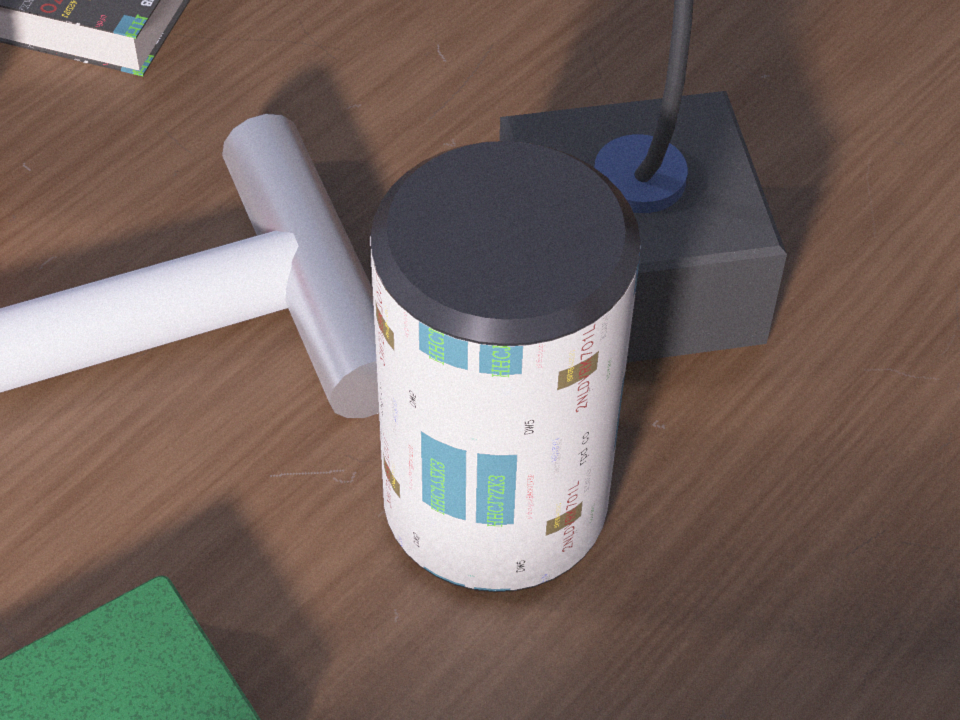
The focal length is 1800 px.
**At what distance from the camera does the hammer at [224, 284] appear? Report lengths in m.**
The camera is separated from the hammer at [224, 284] by 0.553m.

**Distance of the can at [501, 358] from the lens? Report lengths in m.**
From the viewpoint of this photo, the can at [501, 358] is 0.423m away.

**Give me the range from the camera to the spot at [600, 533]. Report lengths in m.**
By my estimate, the spot at [600, 533] is 0.527m from the camera.

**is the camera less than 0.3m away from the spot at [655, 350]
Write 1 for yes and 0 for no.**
0

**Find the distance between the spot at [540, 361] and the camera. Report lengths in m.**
By my estimate, the spot at [540, 361] is 0.426m from the camera.

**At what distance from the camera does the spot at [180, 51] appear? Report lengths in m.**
The picture puts the spot at [180, 51] at a depth of 0.649m.

